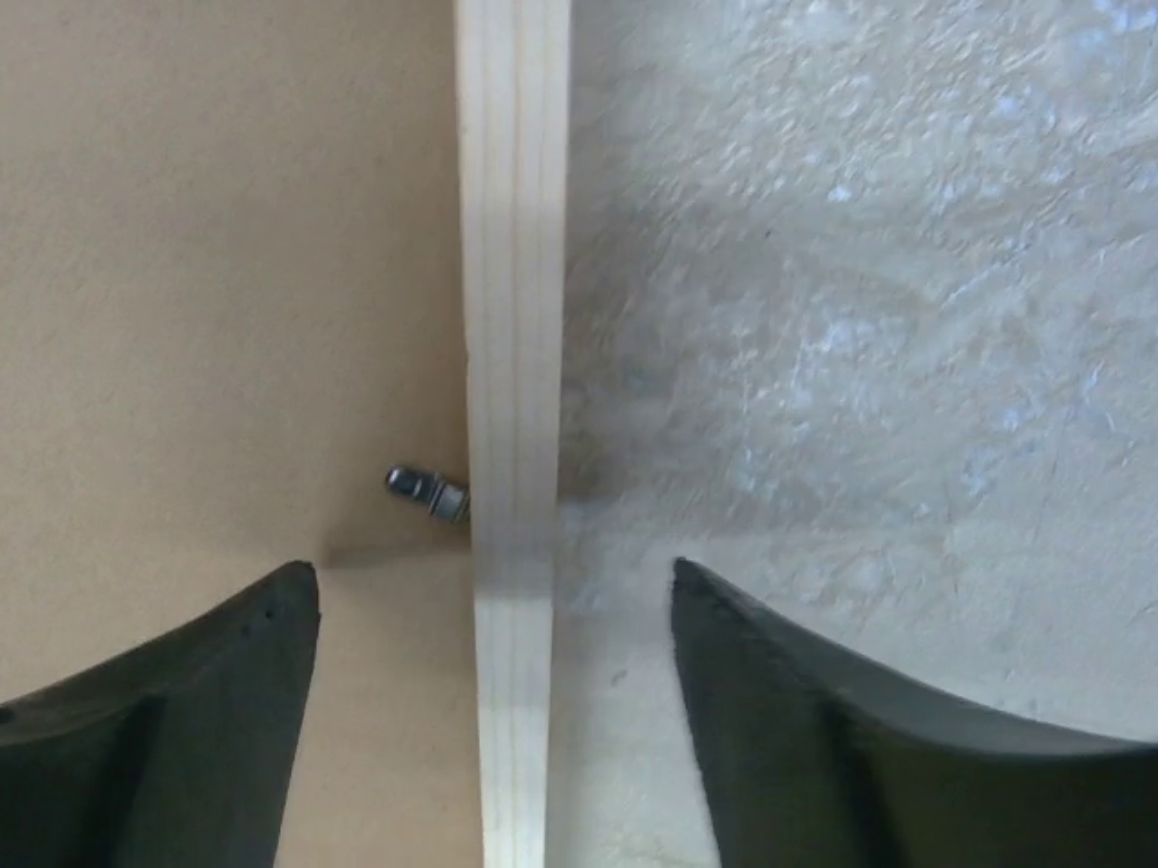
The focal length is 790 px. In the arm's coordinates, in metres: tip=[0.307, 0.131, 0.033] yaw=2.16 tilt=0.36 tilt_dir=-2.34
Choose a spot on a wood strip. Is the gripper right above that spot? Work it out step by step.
Wood strip: pixel (514, 140)
Where the gripper would land: (495, 581)
Error right in the image ~ 0.004 m
Error up in the image ~ 0.079 m
Image right, in the arm's axes = (cos(yaw), sin(yaw)) = (cos(2.16), sin(2.16)) = (-0.556, 0.831)
Image up, in the arm's axes = (-sin(yaw), cos(yaw)) = (-0.831, -0.556)
Move = error right * image right + error up * image up = 0.004 * (-0.556, 0.831) + 0.079 * (-0.831, -0.556) = (-0.068, -0.041) m
Goal = tip + move = (0.307, 0.131) + (-0.068, -0.041) = (0.239, 0.090) m
Length of the move = sqrt((-0.068)**2 + (-0.041)**2) = 0.079 m
Lined up (within 0.02 m)? 0.079 >= 0.02, so no
